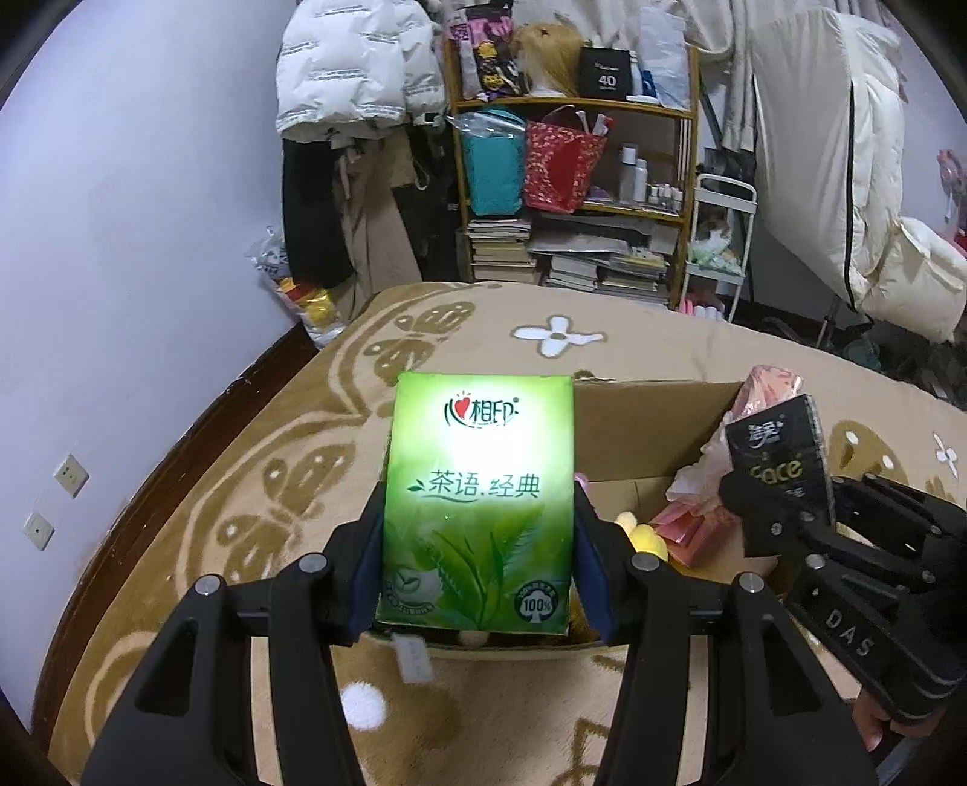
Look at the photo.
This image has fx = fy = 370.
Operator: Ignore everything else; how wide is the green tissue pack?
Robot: 4.9 cm.
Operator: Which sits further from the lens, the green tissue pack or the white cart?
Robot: The white cart.
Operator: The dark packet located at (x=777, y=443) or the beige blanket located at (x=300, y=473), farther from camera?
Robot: The beige blanket.
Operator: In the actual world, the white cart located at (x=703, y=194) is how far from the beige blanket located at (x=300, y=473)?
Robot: 110.9 cm.
